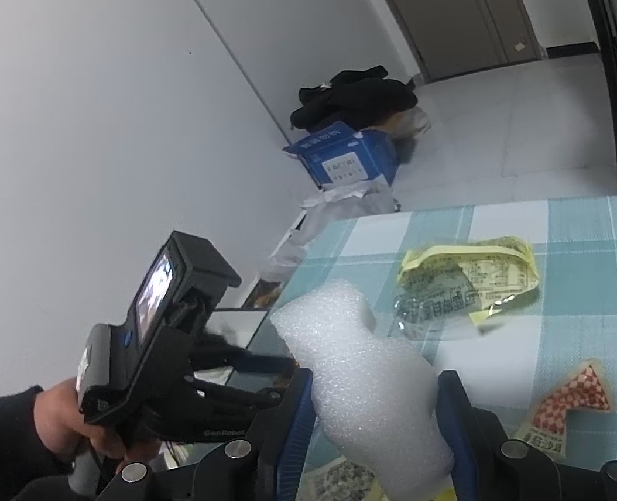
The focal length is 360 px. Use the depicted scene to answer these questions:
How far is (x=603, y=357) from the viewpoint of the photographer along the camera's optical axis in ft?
0.52

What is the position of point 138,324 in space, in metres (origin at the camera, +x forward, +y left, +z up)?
(0.188, 0.099, -0.039)

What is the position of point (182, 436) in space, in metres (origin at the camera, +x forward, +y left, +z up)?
(0.176, 0.076, -0.101)

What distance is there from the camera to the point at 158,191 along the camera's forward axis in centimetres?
98.9

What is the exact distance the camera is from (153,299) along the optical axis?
188mm

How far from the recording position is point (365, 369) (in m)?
0.12

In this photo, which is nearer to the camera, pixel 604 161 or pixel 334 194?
pixel 604 161

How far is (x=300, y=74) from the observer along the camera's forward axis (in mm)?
1444

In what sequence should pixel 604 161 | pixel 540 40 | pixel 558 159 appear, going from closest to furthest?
pixel 604 161 < pixel 558 159 < pixel 540 40

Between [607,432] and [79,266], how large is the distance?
1.02 meters

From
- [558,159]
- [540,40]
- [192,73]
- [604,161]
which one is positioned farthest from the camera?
[540,40]

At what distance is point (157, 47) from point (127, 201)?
513 mm

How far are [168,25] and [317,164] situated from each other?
796 mm

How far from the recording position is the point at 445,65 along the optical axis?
2.08 meters

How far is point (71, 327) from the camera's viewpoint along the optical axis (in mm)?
772

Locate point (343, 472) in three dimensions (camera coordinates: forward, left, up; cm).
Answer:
(21.0, -1.8, -14.8)

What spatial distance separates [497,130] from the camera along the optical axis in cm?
126.8

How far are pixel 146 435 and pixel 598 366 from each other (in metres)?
0.27

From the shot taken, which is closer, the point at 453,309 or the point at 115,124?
the point at 453,309

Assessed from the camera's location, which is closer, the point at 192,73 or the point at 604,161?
the point at 604,161

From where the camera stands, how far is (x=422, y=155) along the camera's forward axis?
1430 millimetres

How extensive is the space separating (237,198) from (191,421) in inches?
41.83

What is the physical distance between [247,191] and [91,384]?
1095 mm
